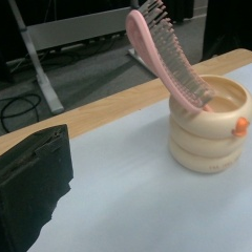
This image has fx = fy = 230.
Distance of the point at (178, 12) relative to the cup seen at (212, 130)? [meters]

2.44

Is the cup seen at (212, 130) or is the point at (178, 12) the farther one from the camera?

point at (178, 12)

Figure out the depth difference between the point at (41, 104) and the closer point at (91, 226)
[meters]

1.28

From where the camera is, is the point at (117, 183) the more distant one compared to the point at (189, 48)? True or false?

false

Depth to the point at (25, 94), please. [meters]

1.65

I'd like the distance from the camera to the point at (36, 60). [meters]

1.54

